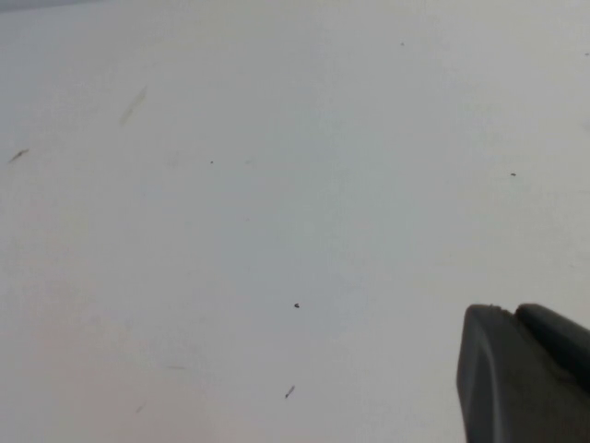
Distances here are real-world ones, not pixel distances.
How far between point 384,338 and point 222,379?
7.9 centimetres

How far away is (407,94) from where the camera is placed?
40.6 centimetres

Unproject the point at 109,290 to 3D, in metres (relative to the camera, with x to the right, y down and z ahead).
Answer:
(-0.103, 0.035, 0.315)

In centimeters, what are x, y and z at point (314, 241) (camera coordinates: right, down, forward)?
(1.3, 0.7, 32.0)

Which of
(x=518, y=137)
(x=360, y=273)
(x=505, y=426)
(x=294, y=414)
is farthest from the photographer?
(x=518, y=137)

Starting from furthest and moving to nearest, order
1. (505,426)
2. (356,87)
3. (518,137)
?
(356,87), (518,137), (505,426)

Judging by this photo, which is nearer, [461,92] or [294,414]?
[294,414]

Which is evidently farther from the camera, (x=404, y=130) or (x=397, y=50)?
(x=397, y=50)

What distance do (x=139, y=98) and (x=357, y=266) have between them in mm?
240

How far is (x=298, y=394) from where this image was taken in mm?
251

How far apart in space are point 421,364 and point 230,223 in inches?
5.66

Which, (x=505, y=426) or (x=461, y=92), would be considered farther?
(x=461, y=92)

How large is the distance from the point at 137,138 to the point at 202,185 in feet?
0.252

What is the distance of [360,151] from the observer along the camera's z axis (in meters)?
0.370

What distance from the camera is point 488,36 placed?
44.7 centimetres

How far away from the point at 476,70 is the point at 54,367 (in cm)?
34.5

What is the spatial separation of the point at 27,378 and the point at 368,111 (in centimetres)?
27.2

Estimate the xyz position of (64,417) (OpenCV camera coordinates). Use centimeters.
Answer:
(-10.5, 8.7, 26.0)

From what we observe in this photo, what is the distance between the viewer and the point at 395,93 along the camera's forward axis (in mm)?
408

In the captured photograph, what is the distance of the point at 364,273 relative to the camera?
297 millimetres

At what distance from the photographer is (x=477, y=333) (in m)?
0.102

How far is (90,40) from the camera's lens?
0.507 meters

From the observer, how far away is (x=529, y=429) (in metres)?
0.071
